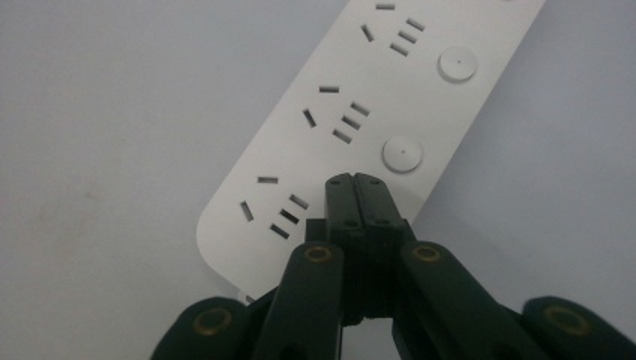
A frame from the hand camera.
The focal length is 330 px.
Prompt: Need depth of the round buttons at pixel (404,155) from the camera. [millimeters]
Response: Roughly 119 mm from the viewpoint.

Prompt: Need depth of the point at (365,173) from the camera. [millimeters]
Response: Roughly 120 mm from the viewpoint.

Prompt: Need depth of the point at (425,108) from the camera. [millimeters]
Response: Roughly 123 mm from the viewpoint.

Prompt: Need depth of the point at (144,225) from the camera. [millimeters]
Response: Roughly 150 mm from the viewpoint.

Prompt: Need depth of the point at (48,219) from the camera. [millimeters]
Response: Roughly 152 mm from the viewpoint.

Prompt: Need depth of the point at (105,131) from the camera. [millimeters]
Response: Roughly 158 mm from the viewpoint.

